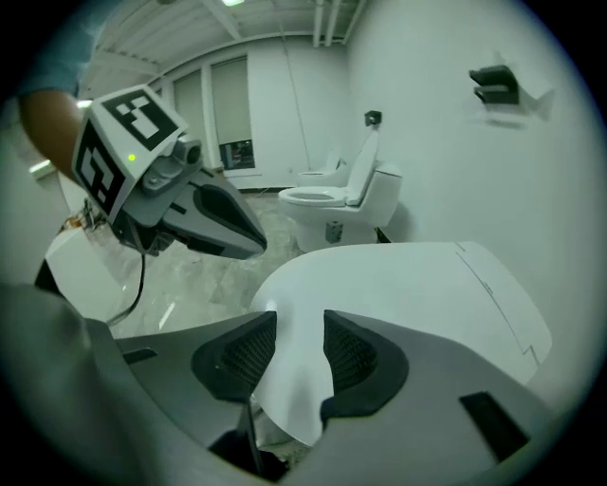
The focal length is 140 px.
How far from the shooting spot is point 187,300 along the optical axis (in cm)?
65.9

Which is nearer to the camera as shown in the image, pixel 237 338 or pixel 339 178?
pixel 237 338

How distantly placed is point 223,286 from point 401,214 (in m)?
1.25

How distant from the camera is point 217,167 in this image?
2.08 m

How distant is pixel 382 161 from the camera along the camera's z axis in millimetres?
659

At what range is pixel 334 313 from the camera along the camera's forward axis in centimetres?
9.4

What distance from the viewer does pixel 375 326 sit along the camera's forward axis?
6.9 centimetres

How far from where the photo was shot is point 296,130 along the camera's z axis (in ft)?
5.90

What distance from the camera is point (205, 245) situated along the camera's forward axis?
0.330 ft

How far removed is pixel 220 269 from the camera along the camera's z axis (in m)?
0.87

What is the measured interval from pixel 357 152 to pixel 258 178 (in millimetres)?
1569

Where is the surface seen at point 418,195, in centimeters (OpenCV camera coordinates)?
(69.6, -28.3, 69.2)

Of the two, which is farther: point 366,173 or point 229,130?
point 229,130

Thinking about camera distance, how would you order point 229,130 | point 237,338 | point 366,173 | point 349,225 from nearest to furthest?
point 237,338, point 366,173, point 349,225, point 229,130

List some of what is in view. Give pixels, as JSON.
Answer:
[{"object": "closed toilet lid", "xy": [398, 285]}]

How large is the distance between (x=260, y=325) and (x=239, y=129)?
2694 mm

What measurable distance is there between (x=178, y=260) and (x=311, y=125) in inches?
90.49

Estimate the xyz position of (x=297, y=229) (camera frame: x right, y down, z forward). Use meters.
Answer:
(-0.032, -0.094, 1.004)
